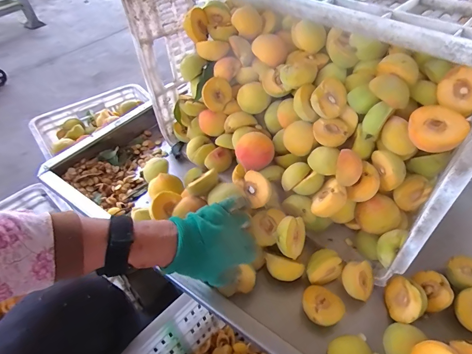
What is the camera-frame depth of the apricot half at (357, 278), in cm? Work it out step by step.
Edges: (363, 260), (363, 302)
Real span parallel to the image plane ~ 6.0 cm
Span in the image = 302 - 260 = 42 px
Focal length ~ 300 px
Distance from the camera = focal length * real span / span in the image = 300 * 6.0 / 42 = 42.9 cm
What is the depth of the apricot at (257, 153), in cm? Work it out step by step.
Edges: (254, 131), (254, 171)
Real span parallel to the image plane ~ 6.9 cm
Span in the image = 171 - 131 = 40 px
Distance from the camera = focal length * real span / span in the image = 300 * 6.9 / 40 = 51.8 cm
